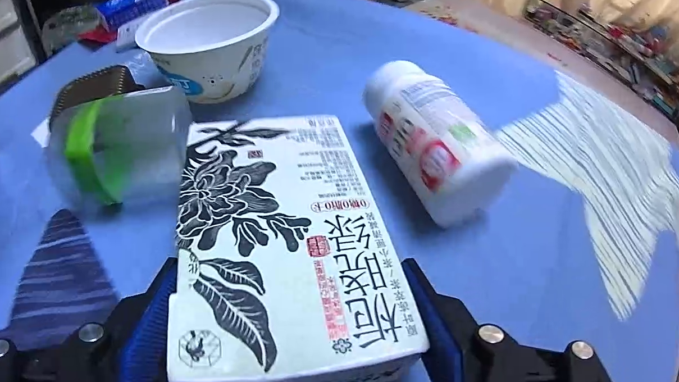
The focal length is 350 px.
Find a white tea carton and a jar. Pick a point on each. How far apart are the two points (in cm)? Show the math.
White tea carton: at (282, 248), depth ≈ 10.8 cm
Jar: at (125, 152), depth ≈ 15.3 cm
Gap in the image plane ≈ 8.4 cm
Depth gap = 15.3 - 10.8 = 4.5 cm
Straight-line distance = √(gap in the image plane² + depth gap²) = √(8.4² + 4.5²) = 9.5 cm
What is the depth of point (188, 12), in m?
0.241
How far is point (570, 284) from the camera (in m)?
0.130
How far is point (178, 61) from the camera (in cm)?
19.6
